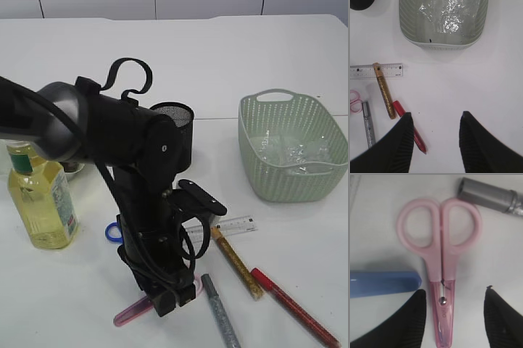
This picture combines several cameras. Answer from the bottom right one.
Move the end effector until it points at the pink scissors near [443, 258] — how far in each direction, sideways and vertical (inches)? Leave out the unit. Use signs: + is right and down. (-0.3, -1.1)
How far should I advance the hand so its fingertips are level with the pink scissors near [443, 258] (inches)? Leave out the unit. 0.5
